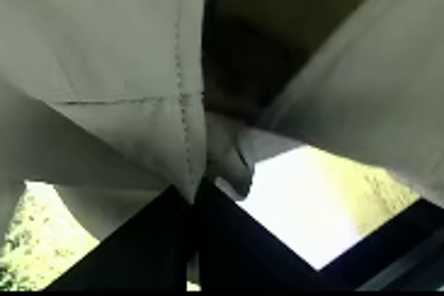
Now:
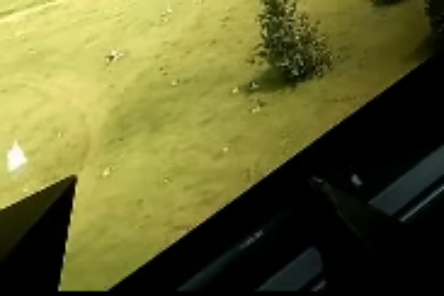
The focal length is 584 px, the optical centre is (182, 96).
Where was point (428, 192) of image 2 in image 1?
out of view
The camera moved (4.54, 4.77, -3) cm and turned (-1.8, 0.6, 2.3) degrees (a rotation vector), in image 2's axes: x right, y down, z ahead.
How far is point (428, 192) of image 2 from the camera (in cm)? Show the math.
Same point in image 1: out of view, so can't triangulate
Depth ≈ 52.1 cm
